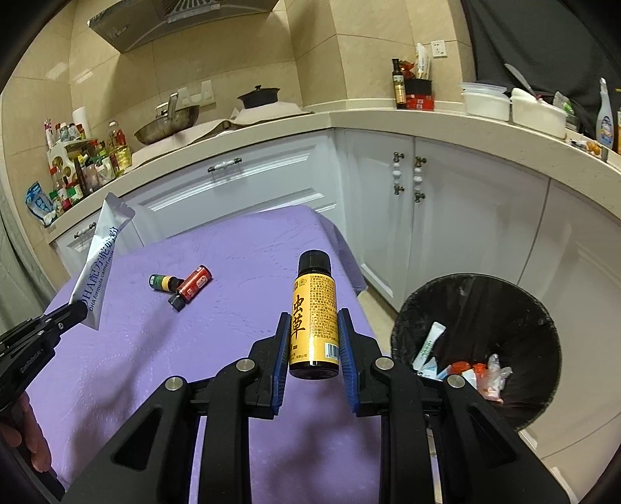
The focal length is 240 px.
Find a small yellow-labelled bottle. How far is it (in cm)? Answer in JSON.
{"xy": [314, 322], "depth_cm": 10.5}
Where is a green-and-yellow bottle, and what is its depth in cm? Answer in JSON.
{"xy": [163, 282], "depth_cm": 30.0}
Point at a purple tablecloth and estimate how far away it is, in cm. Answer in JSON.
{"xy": [233, 271], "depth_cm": 32.6}
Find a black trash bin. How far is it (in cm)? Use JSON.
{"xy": [477, 299], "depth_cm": 33.5}
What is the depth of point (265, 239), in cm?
38.5
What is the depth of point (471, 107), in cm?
52.5
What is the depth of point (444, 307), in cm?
35.7
